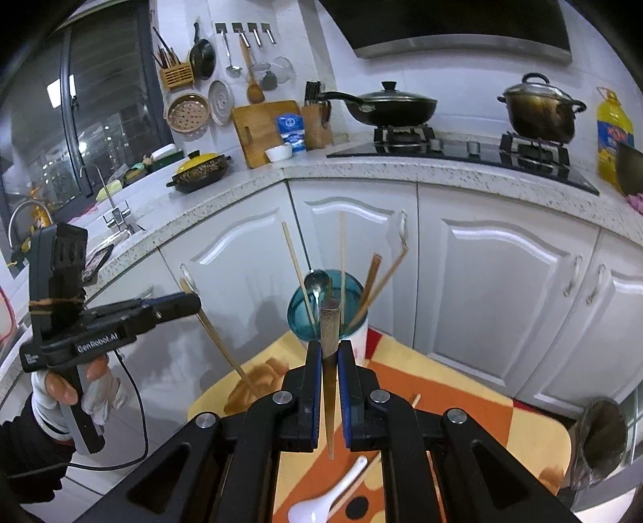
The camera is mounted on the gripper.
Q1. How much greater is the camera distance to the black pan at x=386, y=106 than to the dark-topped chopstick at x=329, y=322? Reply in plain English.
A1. Close to 46.3 cm.

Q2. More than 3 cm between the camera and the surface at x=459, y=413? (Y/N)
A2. Y

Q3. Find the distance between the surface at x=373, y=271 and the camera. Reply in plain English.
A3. Estimated at 29.4 cm.

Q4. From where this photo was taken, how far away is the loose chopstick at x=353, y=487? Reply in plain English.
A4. I'd say 24.1 cm.

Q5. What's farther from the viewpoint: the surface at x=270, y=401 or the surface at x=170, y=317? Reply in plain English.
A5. Looks like the surface at x=170, y=317.

